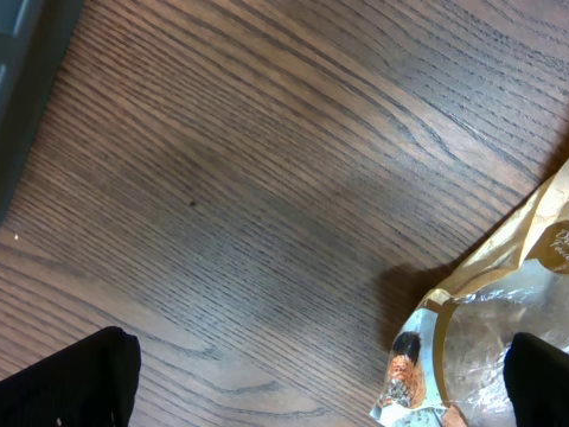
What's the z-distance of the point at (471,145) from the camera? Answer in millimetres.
Roughly 171 millimetres.
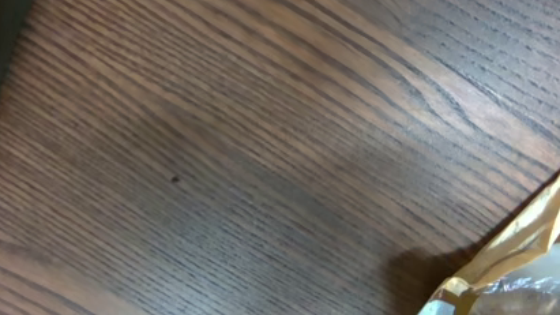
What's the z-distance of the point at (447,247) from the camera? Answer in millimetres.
Roughly 184 millimetres.
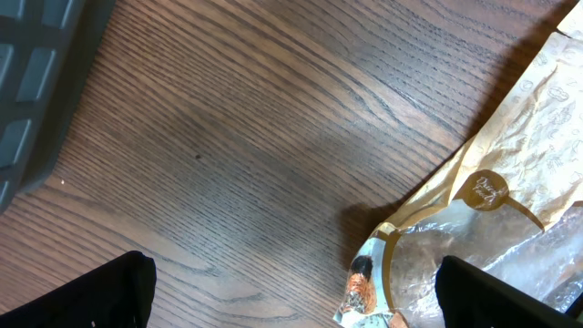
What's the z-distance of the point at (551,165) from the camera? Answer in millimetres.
Roughly 147 millimetres.
